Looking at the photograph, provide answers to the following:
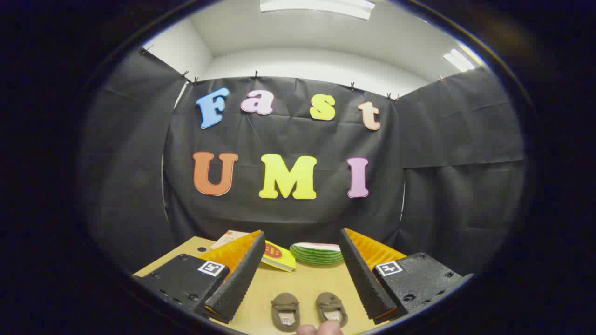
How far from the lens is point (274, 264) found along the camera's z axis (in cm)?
54.6

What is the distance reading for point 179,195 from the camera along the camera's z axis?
31.56 inches

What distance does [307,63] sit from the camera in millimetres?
1052

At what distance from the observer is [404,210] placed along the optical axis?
985mm

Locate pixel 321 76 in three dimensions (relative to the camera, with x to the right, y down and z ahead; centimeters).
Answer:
(15.3, -95.7, 105.2)

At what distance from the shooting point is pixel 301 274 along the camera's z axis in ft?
1.805

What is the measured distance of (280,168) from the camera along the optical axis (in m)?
0.929

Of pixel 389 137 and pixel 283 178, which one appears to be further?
pixel 389 137

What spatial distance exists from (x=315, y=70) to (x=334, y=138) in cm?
78.3

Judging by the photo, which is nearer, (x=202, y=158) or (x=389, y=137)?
(x=202, y=158)

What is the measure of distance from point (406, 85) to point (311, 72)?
3.775 ft

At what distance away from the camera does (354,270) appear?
91 millimetres

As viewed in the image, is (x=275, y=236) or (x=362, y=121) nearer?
(x=275, y=236)

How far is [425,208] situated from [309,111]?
116.4 cm

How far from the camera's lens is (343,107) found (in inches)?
41.11

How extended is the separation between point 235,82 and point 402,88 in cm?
170.1

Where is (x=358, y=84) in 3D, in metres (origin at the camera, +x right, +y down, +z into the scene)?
(0.507, -0.934, 1.098)

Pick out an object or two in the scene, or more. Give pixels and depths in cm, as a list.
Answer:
- yellow booklet (278, 256): 61.1 cm
- desk (302, 284): 47.1 cm
